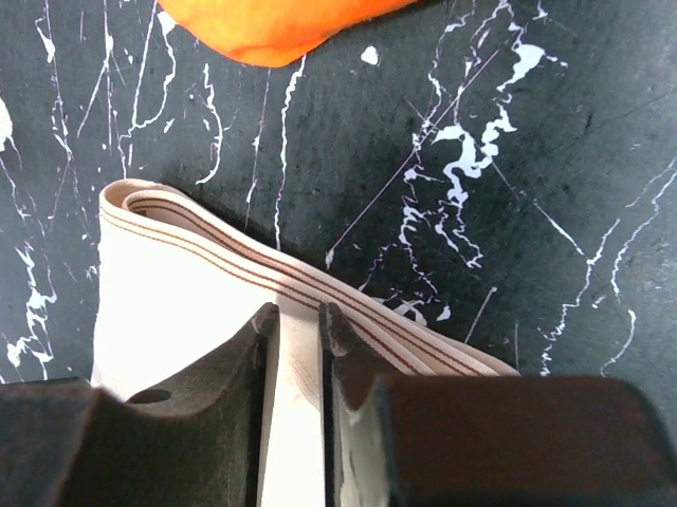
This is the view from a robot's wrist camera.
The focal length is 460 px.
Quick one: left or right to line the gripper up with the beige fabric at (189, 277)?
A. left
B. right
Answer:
A
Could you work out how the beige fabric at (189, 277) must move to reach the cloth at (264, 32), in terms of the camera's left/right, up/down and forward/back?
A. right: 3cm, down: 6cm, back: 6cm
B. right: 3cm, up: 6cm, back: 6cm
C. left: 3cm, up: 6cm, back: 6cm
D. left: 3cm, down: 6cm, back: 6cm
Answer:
B
